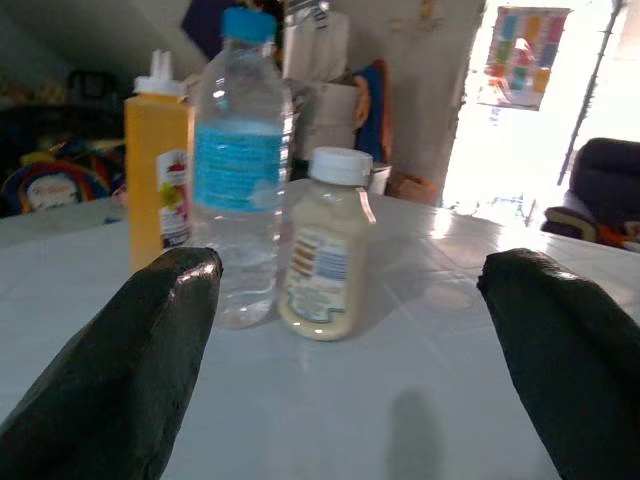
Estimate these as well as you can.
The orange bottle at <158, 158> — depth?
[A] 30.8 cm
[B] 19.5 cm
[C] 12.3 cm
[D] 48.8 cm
[A]

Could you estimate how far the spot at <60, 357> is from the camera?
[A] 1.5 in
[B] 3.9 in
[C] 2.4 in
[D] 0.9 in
[C]

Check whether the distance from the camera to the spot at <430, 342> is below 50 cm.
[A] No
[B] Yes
[B]

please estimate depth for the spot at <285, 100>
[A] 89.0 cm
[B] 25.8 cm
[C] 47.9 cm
[B]

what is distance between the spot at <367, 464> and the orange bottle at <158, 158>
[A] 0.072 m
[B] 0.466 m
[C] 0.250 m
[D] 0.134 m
[C]

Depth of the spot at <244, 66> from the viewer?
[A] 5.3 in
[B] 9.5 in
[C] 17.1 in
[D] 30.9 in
[B]

